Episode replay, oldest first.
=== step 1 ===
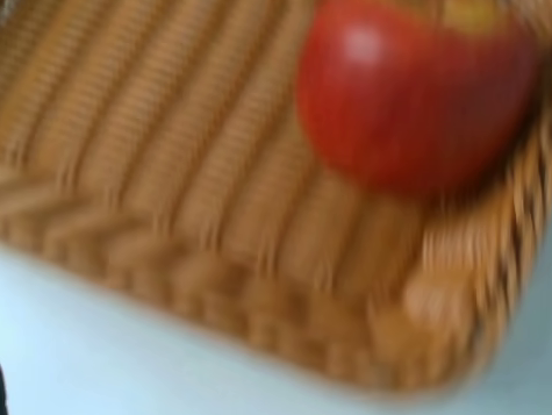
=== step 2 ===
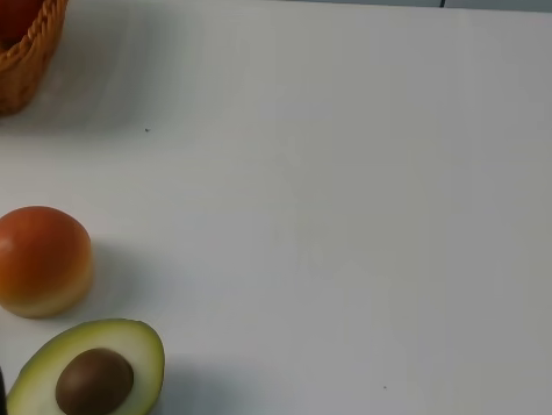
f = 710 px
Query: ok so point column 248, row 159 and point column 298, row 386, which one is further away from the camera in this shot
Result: Point column 248, row 159
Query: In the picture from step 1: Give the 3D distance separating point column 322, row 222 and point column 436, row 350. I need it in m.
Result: 0.083 metres
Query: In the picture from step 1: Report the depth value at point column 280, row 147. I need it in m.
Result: 0.311 metres
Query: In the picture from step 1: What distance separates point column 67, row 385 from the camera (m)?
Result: 0.297 metres
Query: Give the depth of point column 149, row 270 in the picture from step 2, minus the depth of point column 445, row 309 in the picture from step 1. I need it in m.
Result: 0.197 metres
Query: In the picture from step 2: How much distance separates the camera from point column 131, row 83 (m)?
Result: 0.554 metres
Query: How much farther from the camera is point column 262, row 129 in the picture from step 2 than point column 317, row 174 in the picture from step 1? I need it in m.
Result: 0.223 metres
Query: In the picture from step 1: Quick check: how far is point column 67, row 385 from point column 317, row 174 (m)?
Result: 0.137 metres
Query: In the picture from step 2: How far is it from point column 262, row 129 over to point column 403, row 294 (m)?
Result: 0.168 metres
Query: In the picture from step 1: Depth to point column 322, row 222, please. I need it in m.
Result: 0.300 metres
